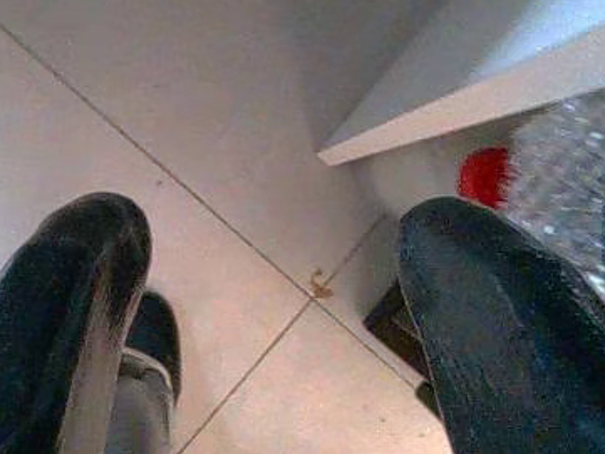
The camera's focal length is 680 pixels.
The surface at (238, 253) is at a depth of 660 millimeters.
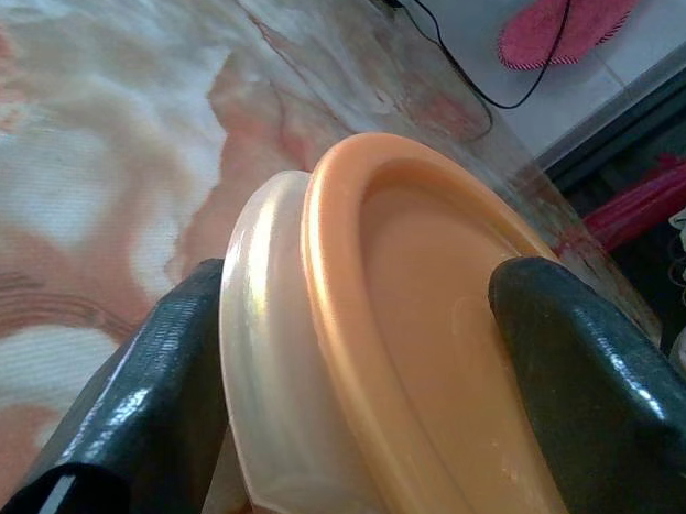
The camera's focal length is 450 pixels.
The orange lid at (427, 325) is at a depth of 97 millimeters.
